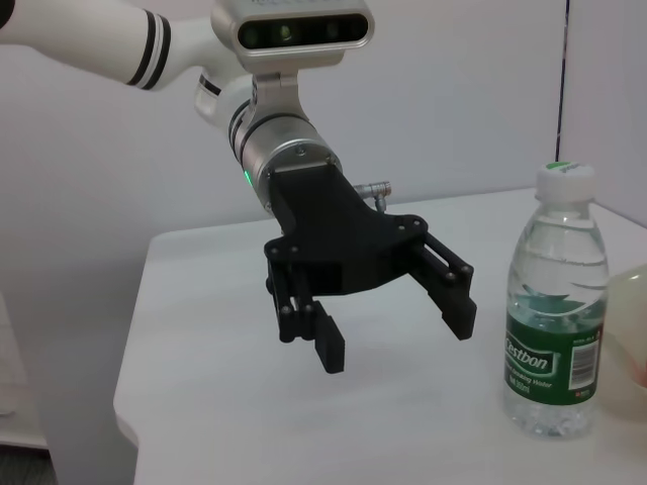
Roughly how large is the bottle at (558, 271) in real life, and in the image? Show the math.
Physical size ≈ 17.8 cm
Endpoints: (546, 435), (567, 162)
Size in pixels = √((567 − 546)² + (435 − 162)²) = 274 px
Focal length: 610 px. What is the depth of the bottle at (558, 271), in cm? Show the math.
Depth = focal length × physical size / size in pixels = 610 × 17.8 / 274 = 39.6 cm
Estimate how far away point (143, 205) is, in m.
0.835
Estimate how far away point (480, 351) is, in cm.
51.4
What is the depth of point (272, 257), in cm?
30.8
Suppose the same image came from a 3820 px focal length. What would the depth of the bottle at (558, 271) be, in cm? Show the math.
Depth = focal length × physical size / size in pixels = 3820 × 17.8 / 274 = 248.2 cm
